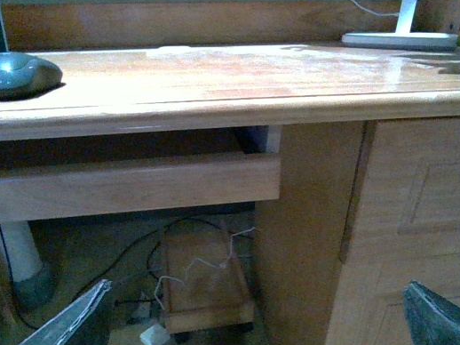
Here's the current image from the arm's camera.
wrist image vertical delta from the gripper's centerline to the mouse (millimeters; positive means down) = -19
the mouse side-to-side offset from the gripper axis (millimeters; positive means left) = 202
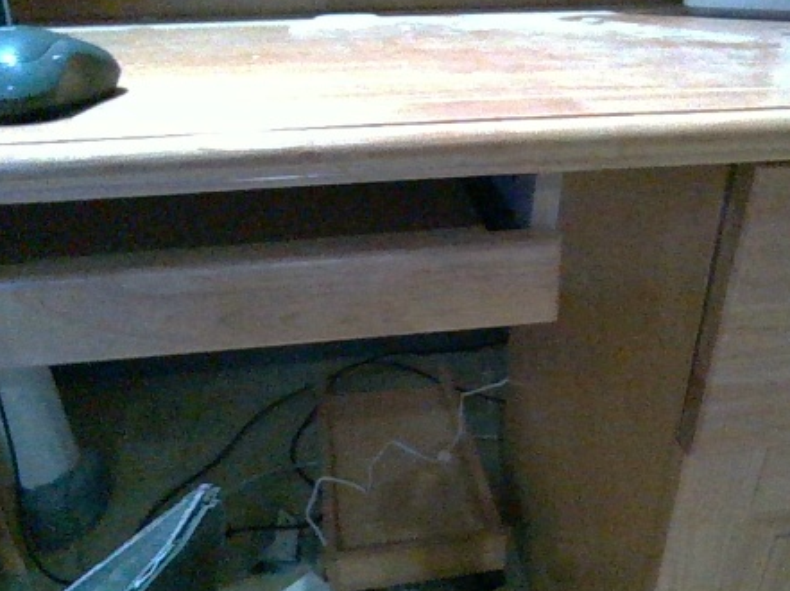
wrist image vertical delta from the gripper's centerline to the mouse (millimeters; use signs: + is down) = -20
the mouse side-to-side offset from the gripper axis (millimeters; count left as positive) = 203
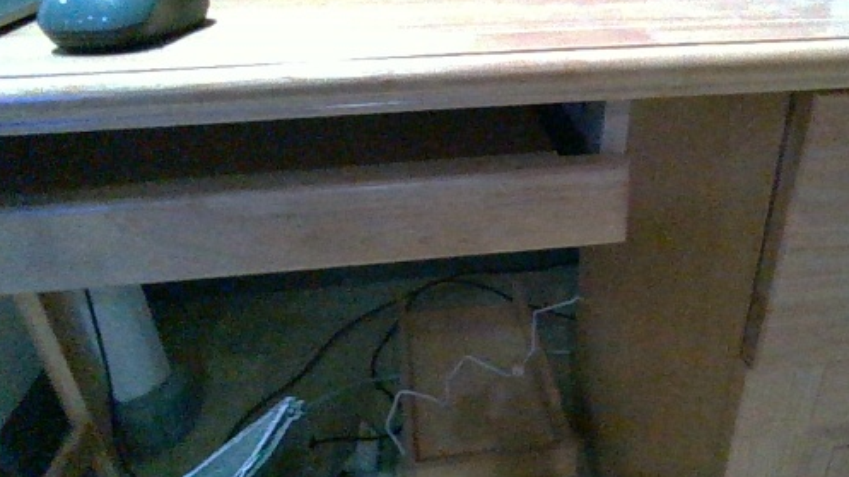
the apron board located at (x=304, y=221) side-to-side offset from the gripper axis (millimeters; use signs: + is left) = 114
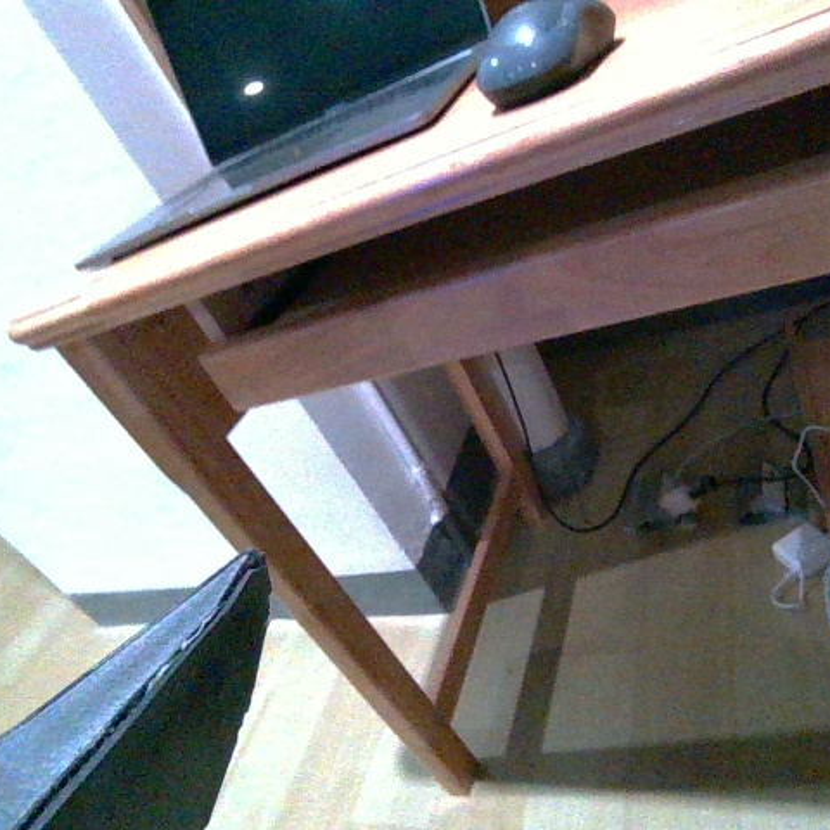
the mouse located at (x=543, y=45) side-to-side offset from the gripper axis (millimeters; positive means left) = -17
